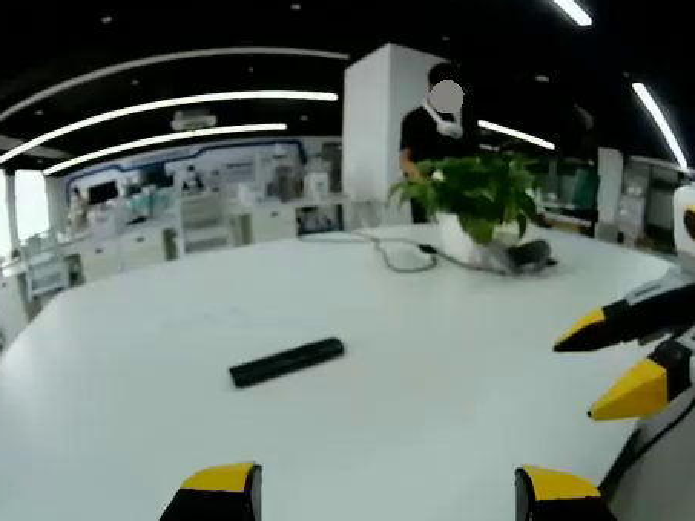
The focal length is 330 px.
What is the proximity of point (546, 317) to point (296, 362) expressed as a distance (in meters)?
0.41

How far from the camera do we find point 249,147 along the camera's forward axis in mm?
4577

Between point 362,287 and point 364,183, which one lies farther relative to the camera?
point 364,183

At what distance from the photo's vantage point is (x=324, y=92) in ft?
14.62

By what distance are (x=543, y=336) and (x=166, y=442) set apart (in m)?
0.51

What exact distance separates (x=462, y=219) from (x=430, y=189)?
10.8cm

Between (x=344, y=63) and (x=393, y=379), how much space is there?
14.857 feet

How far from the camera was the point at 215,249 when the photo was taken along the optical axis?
8.585ft

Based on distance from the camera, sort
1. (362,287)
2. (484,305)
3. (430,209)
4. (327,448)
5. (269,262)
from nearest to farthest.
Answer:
(327,448)
(484,305)
(362,287)
(430,209)
(269,262)

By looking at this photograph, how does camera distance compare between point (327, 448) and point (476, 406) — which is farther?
point (476, 406)

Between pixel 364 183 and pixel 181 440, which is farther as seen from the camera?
pixel 364 183

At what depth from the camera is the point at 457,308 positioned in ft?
1.73

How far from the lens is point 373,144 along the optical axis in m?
3.20

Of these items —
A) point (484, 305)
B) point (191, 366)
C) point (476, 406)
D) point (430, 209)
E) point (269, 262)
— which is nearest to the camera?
point (476, 406)

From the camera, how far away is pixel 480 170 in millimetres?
709

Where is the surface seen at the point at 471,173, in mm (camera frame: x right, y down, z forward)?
(291, -217, 725)

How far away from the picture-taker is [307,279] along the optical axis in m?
0.72

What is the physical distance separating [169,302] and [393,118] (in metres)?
2.88

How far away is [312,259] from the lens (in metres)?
0.89

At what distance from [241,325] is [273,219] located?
8.192 feet

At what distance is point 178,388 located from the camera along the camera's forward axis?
1.101 feet

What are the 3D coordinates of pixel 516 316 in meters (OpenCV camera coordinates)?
(0.281, 0.089, 0.485)

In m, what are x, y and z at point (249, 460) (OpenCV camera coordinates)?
(-0.091, 0.167, 0.234)
